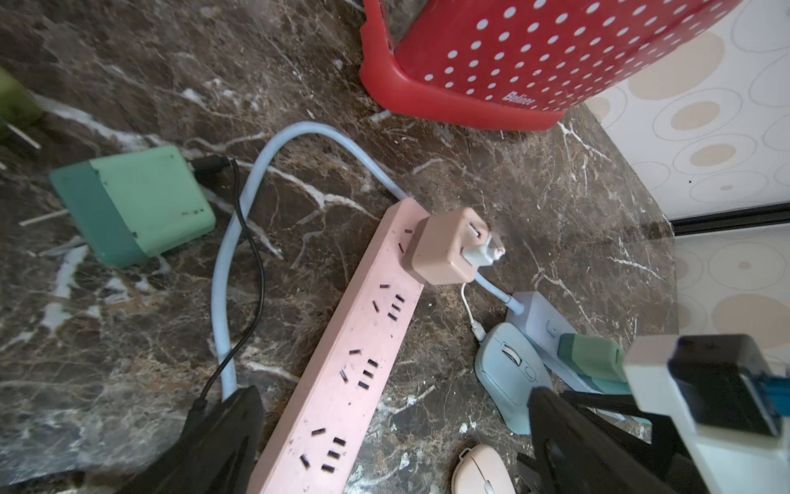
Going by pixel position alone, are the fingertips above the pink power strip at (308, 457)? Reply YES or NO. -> YES
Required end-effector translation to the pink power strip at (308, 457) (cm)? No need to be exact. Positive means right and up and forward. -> [-4, -7, 2]
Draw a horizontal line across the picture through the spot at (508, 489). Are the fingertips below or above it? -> above
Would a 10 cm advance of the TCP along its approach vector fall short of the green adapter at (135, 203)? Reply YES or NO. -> NO
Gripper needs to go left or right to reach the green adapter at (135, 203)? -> left
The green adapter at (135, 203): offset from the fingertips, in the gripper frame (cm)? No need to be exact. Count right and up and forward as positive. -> [-11, 5, 6]
